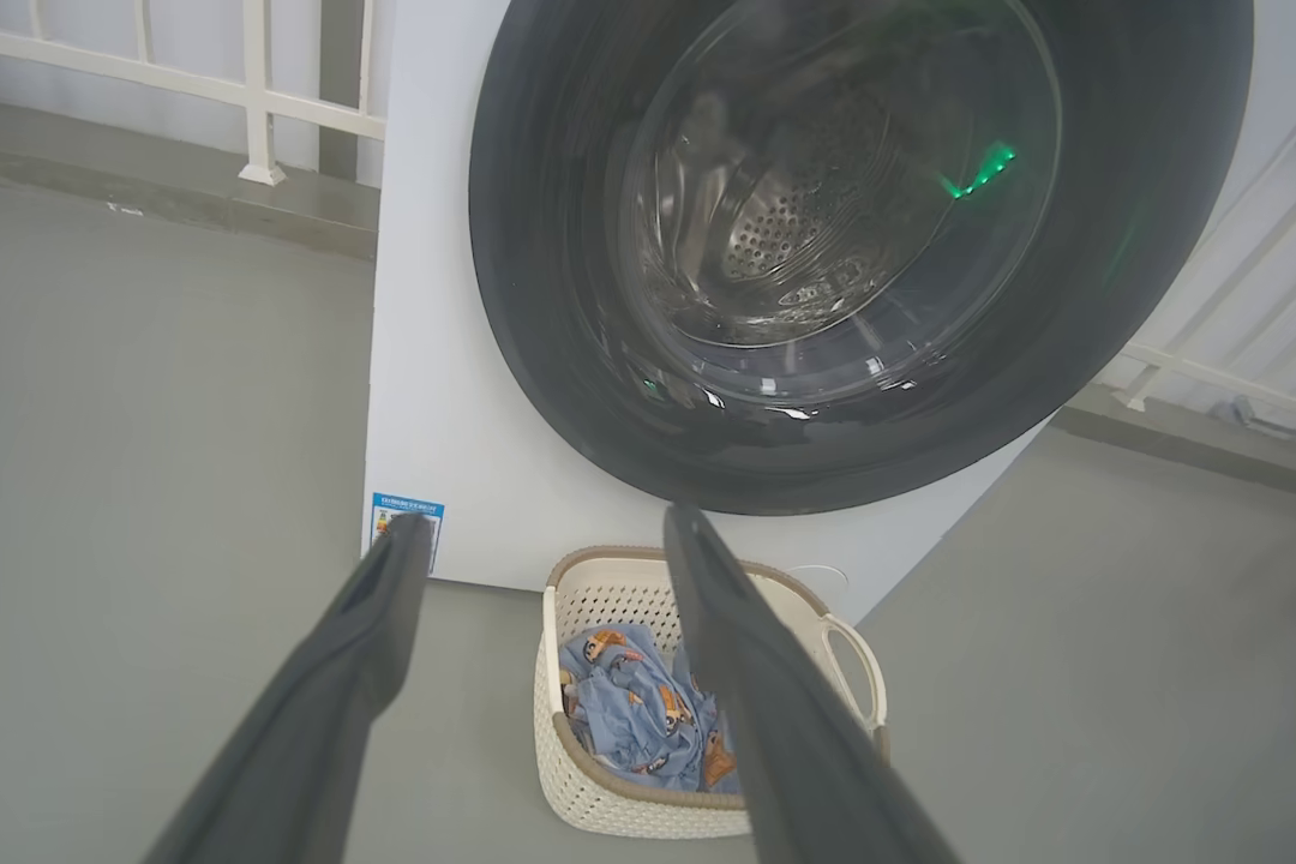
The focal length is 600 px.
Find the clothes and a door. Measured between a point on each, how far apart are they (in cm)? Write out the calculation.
Clothes: pixel (631, 709), depth ≈ 49.0 cm
Door: pixel (564, 359), depth ≈ 42.3 cm
Gap across the image ≈ 28.6 cm
Depth gap = 49.0 − 42.3 = 6.7 cm
Total distance = √(gap across the image² + depth gap²) = √(28.6² + 6.7²) = 29.4 cm
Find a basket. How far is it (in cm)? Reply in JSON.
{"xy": [587, 792], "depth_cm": 42.4}
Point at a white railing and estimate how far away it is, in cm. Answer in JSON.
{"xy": [258, 95], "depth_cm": 102.2}
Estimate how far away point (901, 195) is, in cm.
43.0
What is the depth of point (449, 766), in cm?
49.8
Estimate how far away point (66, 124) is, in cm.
110.3
